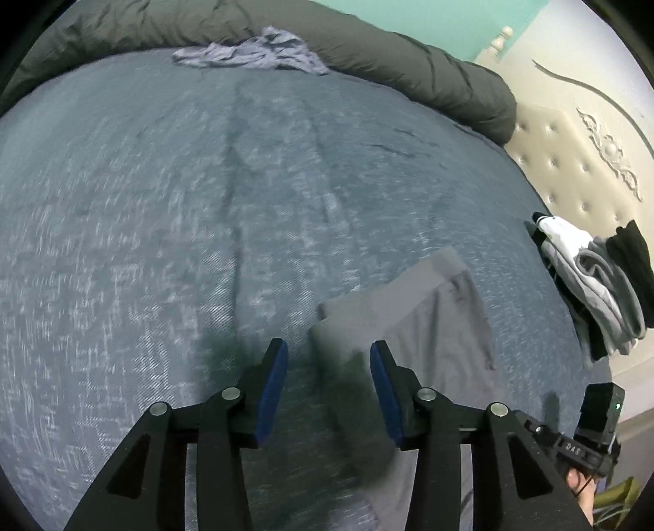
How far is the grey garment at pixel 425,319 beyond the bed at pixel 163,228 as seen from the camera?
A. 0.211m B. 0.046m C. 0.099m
B.

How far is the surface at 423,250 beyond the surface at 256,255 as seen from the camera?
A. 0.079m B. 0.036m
A.

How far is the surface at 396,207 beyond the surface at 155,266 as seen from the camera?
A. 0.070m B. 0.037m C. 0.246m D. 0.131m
D.

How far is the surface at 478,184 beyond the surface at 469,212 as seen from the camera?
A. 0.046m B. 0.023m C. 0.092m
C.

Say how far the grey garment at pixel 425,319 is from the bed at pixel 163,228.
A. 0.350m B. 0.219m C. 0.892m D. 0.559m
B.

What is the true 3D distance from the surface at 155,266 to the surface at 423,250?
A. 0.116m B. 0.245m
B.

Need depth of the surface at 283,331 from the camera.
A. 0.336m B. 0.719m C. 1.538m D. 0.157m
D.

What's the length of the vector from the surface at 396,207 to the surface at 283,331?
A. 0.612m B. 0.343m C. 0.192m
C.

